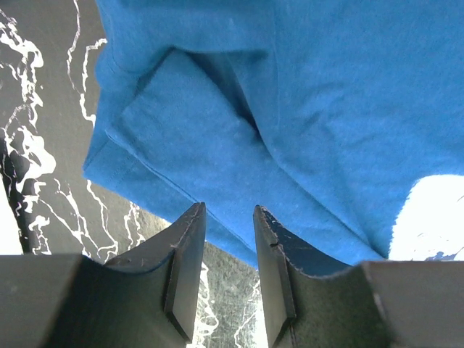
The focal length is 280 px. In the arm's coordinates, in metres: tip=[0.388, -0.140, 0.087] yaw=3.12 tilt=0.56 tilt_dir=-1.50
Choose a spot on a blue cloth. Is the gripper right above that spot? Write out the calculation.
Blue cloth: pixel (308, 110)
Where the gripper would land: (235, 178)
Offset right in the image ≈ 0.050 m
Offset up in the image ≈ 0.049 m
Image right, in the arm's axes = (cos(yaw), sin(yaw)) = (cos(3.12), sin(3.12)) = (-1.000, 0.022)
Image up, in the arm's axes = (-sin(yaw), cos(yaw)) = (-0.022, -1.000)
Move = offset right × image right + offset up × image up = 0.050 × (-1.000, 0.022) + 0.049 × (-0.022, -1.000) = (-0.051, -0.048) m
New position = tip + move = (0.388, -0.140) + (-0.051, -0.048) = (0.337, -0.188) m
Length of the move = √((-0.051)² + (-0.048)²) = 0.070 m
Lined up (within 0.02 m)? 0.070 ≥ 0.02, so no
